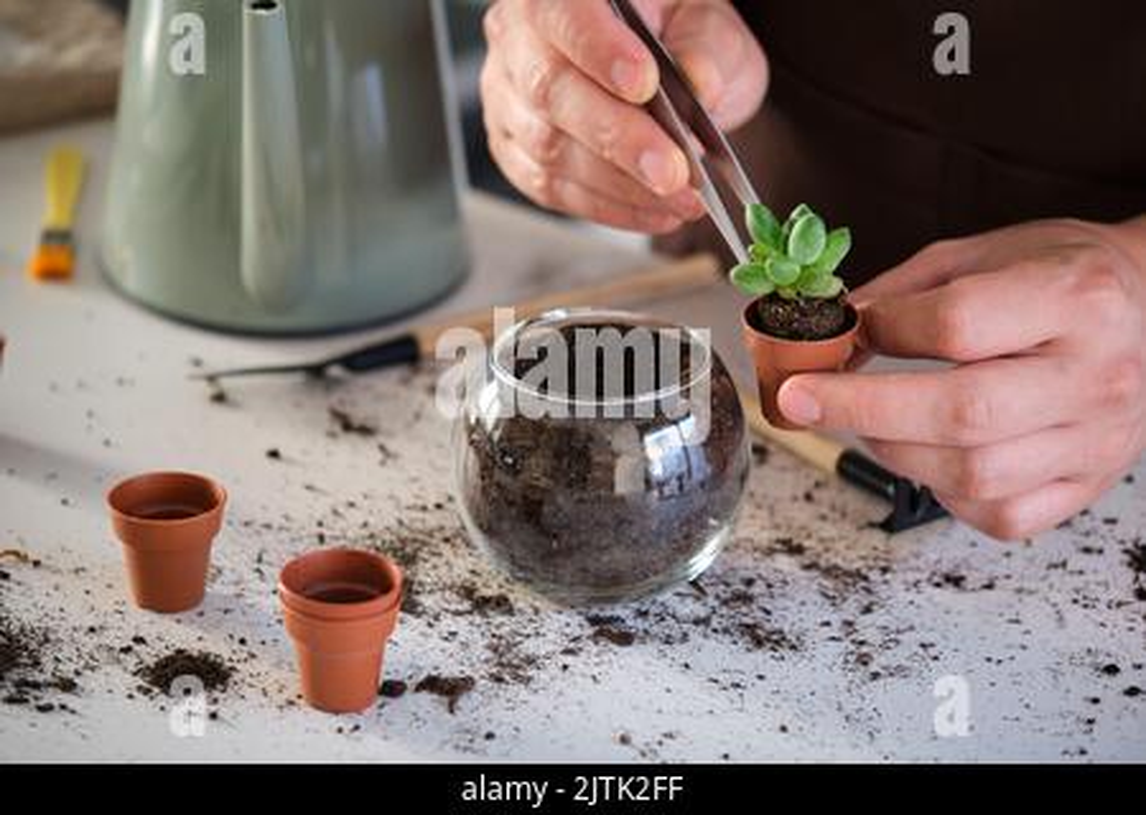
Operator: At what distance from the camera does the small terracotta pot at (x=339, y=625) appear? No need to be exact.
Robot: 81cm
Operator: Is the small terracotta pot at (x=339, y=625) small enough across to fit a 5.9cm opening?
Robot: yes
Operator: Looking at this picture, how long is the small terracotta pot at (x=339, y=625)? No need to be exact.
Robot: 5cm
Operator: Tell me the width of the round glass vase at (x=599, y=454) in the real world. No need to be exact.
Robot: 9cm
